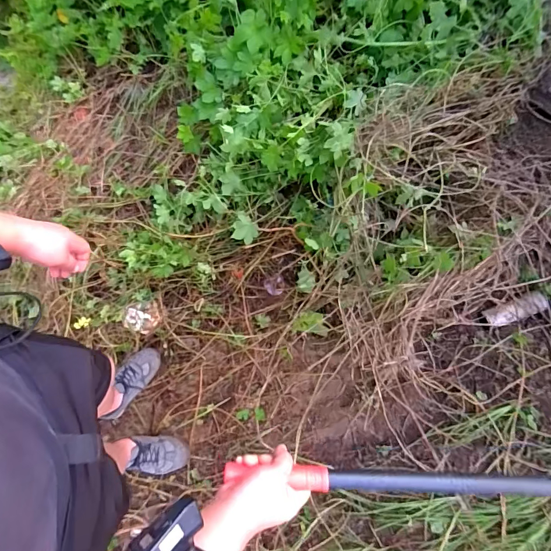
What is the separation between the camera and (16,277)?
4.027 feet

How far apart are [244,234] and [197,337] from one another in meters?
0.367

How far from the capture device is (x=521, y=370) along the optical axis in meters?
1.001

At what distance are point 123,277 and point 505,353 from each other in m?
1.149

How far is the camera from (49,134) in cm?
141.8

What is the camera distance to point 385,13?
3.281 ft

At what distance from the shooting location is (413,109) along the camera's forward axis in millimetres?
906

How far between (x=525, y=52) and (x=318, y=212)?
71.2 centimetres

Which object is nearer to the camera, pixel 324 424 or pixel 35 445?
pixel 35 445

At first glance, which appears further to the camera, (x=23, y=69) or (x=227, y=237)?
(x=23, y=69)

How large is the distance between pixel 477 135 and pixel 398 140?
24.1 centimetres

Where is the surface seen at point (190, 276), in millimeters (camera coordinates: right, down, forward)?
(-263, 2, 1156)

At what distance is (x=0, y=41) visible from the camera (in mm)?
1631

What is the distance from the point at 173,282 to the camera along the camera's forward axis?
118.3 cm

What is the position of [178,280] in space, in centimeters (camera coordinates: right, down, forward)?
(-30.6, 1.5, 117.4)

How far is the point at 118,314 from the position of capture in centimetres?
121.2

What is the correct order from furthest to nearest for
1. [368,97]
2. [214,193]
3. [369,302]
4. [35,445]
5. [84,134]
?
1. [84,134]
2. [214,193]
3. [368,97]
4. [369,302]
5. [35,445]

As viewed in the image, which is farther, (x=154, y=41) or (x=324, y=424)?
(x=154, y=41)

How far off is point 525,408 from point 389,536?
0.462 meters

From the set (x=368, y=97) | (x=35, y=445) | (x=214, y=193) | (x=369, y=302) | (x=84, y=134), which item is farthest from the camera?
(x=84, y=134)

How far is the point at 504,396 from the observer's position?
96.2 centimetres

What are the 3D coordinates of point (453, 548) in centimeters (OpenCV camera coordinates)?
(42.4, 65.2, 93.1)

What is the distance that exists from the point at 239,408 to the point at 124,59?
130.2 cm
